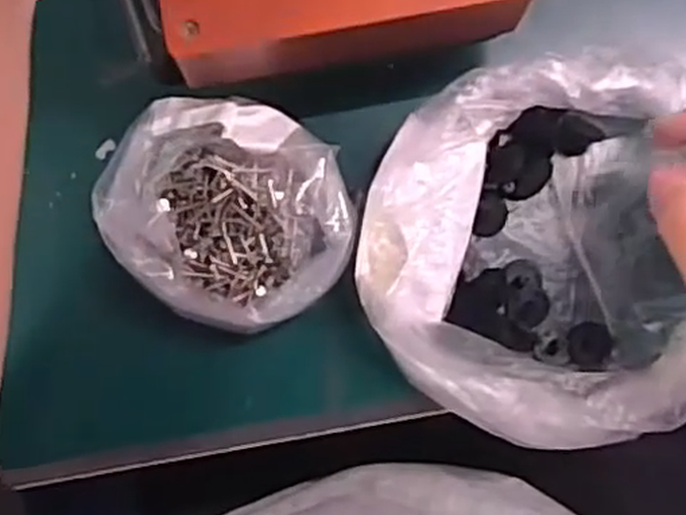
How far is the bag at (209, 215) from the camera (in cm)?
39.0
